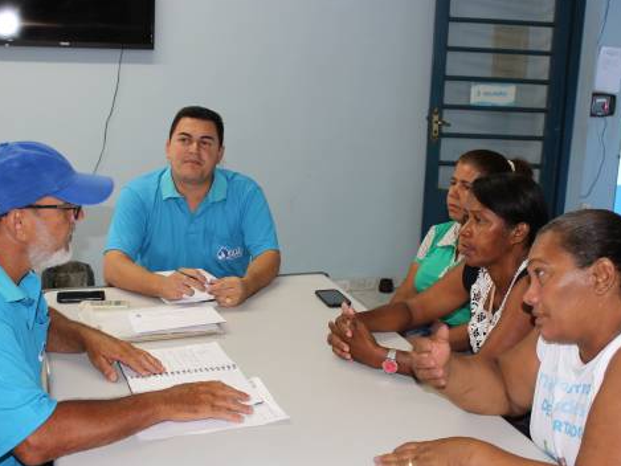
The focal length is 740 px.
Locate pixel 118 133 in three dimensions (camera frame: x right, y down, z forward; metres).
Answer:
(-1.07, -0.56, 4.11)

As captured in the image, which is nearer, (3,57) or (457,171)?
(457,171)

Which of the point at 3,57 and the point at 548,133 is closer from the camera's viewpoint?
the point at 3,57

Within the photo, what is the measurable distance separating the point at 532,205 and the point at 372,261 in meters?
2.60

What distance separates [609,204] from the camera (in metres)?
6.11

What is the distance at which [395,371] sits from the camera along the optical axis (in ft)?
6.11

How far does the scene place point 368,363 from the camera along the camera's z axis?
1904 mm

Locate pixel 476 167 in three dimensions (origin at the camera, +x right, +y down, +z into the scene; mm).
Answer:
(616, -244, 2749)

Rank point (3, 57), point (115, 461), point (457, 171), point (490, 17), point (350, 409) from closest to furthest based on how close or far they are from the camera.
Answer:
point (115, 461), point (350, 409), point (457, 171), point (3, 57), point (490, 17)

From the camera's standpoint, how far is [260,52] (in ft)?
13.9

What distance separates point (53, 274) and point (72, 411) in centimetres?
214

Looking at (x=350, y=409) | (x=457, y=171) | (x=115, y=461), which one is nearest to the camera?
(x=115, y=461)

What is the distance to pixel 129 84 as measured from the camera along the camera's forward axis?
4.07m

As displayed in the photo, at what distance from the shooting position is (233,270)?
9.79ft

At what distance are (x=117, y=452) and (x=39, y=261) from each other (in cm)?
47

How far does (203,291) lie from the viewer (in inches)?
94.9

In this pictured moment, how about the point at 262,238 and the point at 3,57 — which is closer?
the point at 262,238

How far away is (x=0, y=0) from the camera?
3.75 metres

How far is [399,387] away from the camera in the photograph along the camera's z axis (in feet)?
5.90

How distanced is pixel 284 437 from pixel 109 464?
35 cm

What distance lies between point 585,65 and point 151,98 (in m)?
2.74

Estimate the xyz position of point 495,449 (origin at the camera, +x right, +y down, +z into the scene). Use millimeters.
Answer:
(344, 402, 1370)

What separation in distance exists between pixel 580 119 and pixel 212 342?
3568mm
